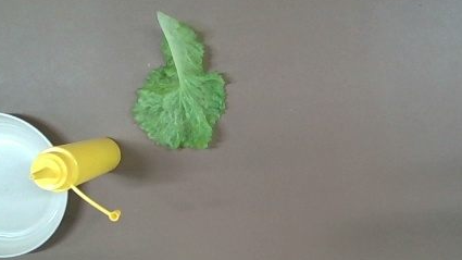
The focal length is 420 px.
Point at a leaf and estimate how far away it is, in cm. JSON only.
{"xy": [179, 104], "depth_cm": 54.1}
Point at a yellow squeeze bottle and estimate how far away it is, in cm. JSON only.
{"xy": [62, 168], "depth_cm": 41.9}
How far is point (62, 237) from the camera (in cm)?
58.8
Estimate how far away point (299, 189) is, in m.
0.564
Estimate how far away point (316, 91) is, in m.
0.546
